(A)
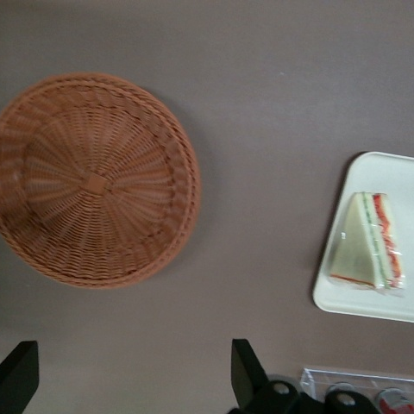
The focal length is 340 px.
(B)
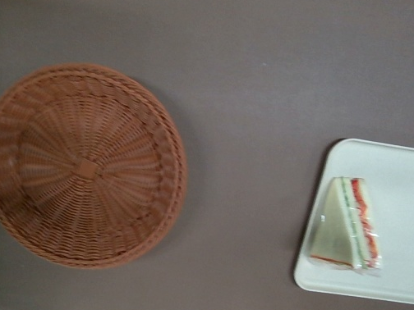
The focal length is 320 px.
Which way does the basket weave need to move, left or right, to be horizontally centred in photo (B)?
right

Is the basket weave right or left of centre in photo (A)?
left

